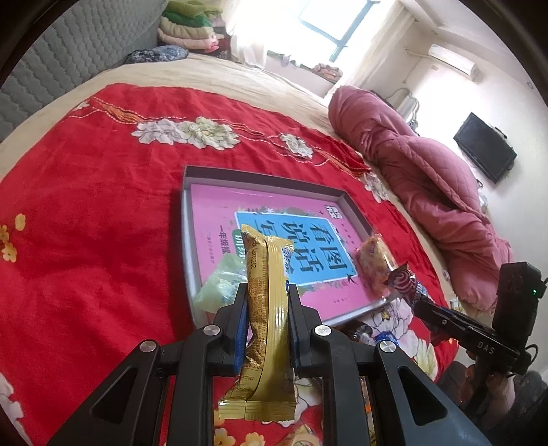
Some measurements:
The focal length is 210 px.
Prompt: Tell me if the point at <389, 155> is beyond 41 centimeters from the camera. Write 1 for yes and 0 for no.
Response: 1

Prompt: Check whether the point at <312, 263> lies at a greater depth than the point at <304, 206>. Write 1 for yes and 0 for no.
Response: 0

Prompt: In this picture, how far from the camera is the point at <422, 114> (cm)? Just the number.
Response: 200.3

Prompt: I'm trying to figure out how much farther back the point at <438, 175> is than the point at <209, 308>. Any idea (cm)? Just the number.
Response: 37.3

Prompt: Determine the distance from the point at <209, 308> to the point at <389, 155>. I need it in cm. Just the number.
Response: 82.6

Prompt: Say the depth of the point at <187, 83>. I need it in cm. Just the number.
Response: 53.8

